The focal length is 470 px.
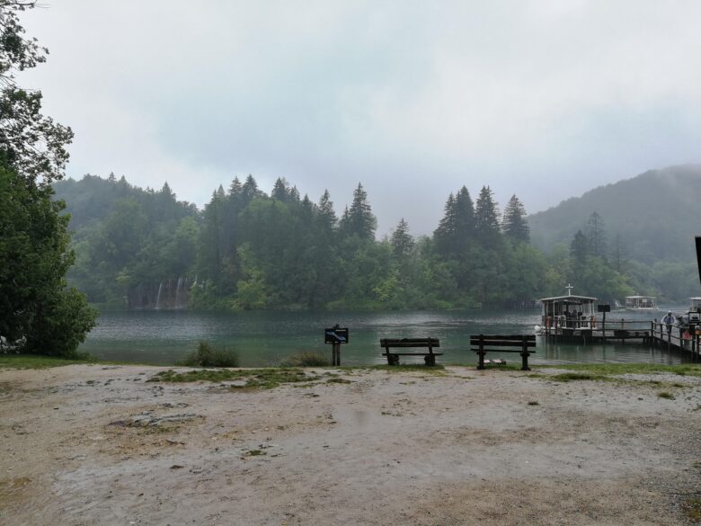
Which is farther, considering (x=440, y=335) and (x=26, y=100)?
(x=440, y=335)

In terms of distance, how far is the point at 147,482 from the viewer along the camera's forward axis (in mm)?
5969

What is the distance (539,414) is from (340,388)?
5294mm

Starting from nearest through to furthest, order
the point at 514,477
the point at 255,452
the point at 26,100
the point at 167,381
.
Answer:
the point at 514,477 < the point at 255,452 < the point at 167,381 < the point at 26,100

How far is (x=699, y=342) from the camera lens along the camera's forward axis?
2620 centimetres

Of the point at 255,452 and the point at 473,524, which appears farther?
the point at 255,452

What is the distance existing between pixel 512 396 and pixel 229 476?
774 centimetres

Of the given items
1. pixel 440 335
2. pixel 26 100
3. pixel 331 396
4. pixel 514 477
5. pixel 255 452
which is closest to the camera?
pixel 514 477

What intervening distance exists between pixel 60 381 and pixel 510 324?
64.9 meters

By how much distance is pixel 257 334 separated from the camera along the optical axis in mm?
52625

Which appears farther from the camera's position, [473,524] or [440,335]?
[440,335]

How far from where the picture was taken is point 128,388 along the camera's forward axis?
42.9ft

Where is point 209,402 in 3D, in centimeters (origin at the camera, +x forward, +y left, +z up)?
(1097, 327, -324)

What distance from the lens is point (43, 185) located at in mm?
24953

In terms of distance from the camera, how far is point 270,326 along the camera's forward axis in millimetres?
65688

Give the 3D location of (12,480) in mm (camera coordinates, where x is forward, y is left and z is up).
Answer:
(6117, 4393, -2824)

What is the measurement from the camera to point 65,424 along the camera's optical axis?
901 cm

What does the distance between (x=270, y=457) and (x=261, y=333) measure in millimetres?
49420

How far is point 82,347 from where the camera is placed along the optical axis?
39281 millimetres

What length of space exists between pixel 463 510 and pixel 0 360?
20.3 m

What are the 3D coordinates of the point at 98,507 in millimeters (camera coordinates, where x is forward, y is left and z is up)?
(5254, 2811, -2726)

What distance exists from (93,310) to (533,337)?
2277 centimetres

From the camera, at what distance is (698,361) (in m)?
26.3
